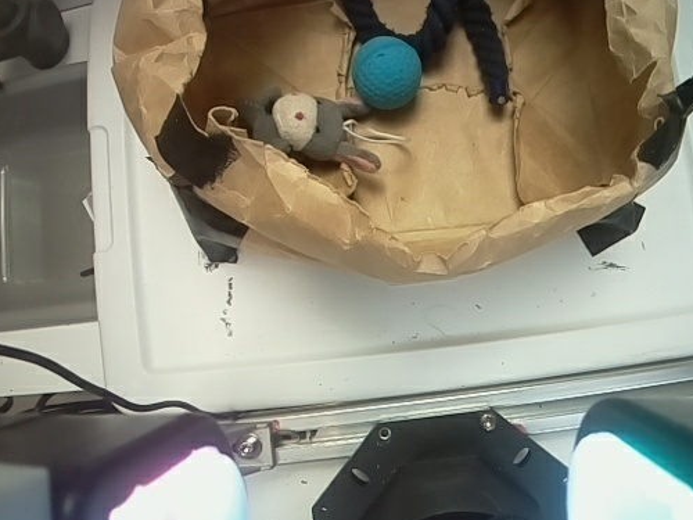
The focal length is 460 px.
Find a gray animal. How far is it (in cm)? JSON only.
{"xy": [309, 124], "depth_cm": 25.0}
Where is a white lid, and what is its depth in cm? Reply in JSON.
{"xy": [427, 318], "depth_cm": 28.0}
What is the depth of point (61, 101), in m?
0.310
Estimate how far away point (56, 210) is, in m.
0.308
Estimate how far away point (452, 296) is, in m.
0.280
